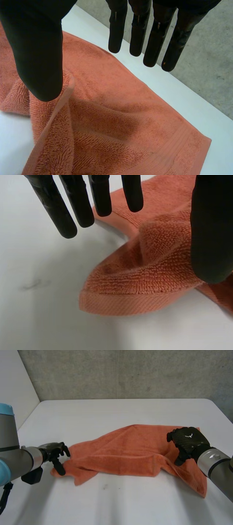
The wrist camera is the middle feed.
the depth at the surface at (8, 296)?
17.9 cm.

Find the distance between the surface at (8, 296) and the surface at (227, 301).
19.0 cm.

If you measured from the camera, would the surface at (131, 231) or the surface at (206, 310) be closer?
The surface at (206, 310).

For this photo, is the surface at (227, 301) or the surface at (46, 263) closer to the camera?
The surface at (227, 301).

Please report the distance between the lens and the surface at (22, 322).
16.0 cm.

Give me the range from the camera to the surface at (71, 318).
15.6 cm.

